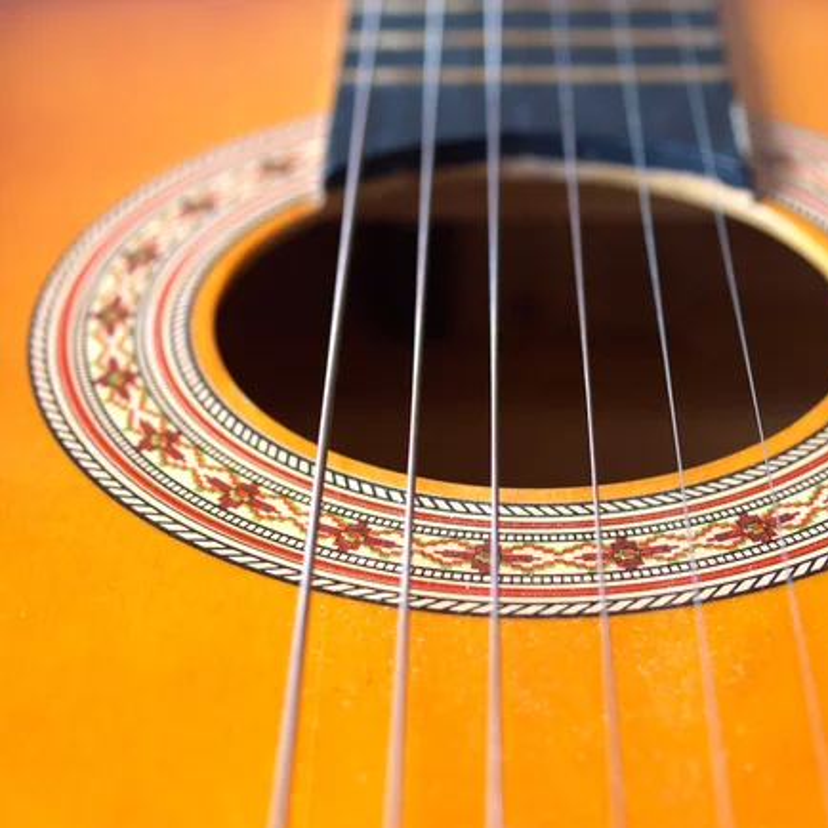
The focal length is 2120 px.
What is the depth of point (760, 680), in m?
0.243
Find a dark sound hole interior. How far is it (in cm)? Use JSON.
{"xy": [533, 336], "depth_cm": 28.9}
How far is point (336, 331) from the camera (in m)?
0.283
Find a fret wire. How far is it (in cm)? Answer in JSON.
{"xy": [544, 75], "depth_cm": 32.6}
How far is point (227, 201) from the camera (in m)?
0.306
